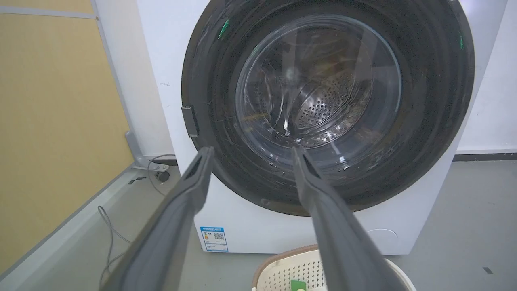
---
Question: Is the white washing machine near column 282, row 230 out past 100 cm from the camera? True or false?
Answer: False

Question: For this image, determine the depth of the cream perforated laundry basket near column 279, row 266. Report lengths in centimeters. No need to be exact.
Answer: 45

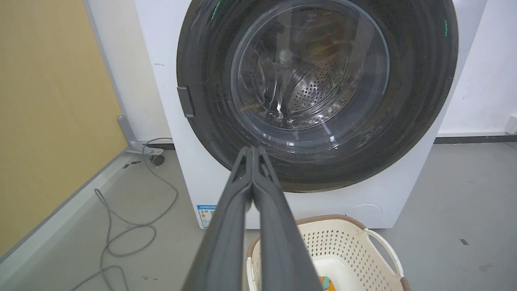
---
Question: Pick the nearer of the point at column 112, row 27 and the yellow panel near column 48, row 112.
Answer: yellow panel near column 48, row 112

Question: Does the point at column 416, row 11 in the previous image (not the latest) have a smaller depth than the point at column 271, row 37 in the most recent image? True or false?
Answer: True

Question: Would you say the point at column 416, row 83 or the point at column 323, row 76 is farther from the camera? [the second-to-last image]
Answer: point at column 323, row 76

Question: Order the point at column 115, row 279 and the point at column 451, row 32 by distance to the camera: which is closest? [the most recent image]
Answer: point at column 451, row 32

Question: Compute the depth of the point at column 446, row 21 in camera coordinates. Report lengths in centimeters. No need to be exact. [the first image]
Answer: 26

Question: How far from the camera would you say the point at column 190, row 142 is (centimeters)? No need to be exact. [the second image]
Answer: 47

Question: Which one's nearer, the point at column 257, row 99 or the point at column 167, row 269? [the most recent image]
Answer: point at column 257, row 99

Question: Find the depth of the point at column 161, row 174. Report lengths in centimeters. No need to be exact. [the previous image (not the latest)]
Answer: 102

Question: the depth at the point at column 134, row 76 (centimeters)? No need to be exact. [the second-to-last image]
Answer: 91

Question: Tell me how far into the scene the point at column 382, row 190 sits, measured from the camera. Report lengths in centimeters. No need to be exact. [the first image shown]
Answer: 40

